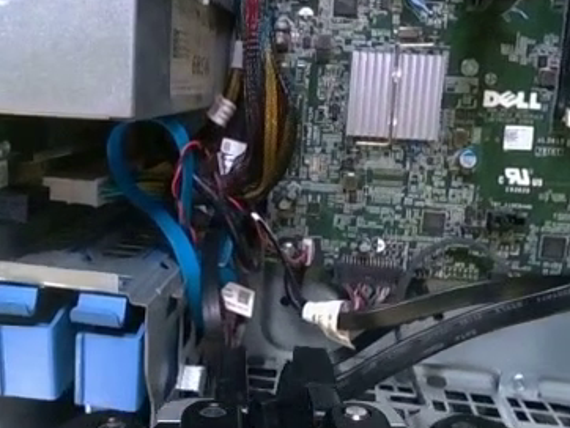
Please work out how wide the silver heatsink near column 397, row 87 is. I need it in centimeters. 4.3
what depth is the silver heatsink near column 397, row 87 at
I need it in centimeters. 29.7
